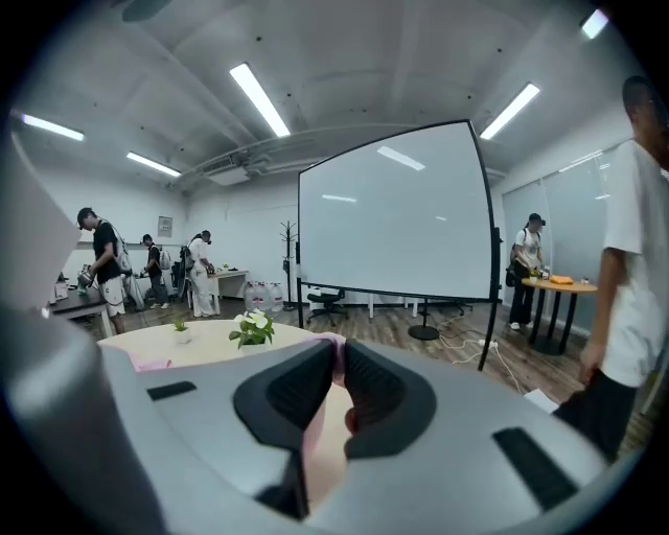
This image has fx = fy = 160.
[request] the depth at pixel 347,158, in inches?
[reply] Its depth is about 35.3 inches.
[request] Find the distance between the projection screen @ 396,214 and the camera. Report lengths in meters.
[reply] 0.762 meters from the camera.
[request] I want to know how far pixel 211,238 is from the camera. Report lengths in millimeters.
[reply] It's roughly 3414 millimeters from the lens.
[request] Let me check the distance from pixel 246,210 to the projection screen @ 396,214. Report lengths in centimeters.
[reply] Just about 368.0 centimeters.
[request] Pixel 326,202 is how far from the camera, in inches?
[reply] Around 39.7 inches.
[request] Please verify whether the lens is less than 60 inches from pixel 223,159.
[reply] Nope
